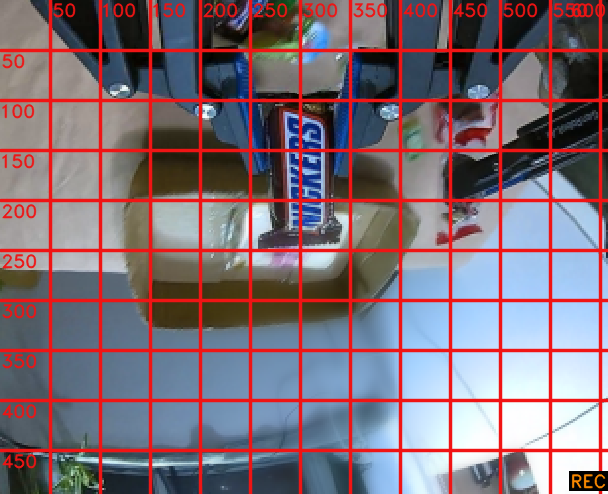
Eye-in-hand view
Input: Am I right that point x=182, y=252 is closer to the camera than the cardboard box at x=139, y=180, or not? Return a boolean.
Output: False
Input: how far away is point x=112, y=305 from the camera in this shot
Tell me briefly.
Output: 61.6 cm, roughly.
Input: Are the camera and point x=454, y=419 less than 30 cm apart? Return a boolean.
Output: False
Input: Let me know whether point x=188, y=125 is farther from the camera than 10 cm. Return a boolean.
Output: True
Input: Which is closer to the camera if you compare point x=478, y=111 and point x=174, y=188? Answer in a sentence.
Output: Point x=174, y=188 is nearer the lens.
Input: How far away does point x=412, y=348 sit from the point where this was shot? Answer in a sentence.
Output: I'd say 65.5 cm.
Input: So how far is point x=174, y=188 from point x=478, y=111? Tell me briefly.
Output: Roughly 27.7 cm in a straight line.
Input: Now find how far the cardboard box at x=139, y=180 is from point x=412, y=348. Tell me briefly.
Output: About 68.1 cm apart.
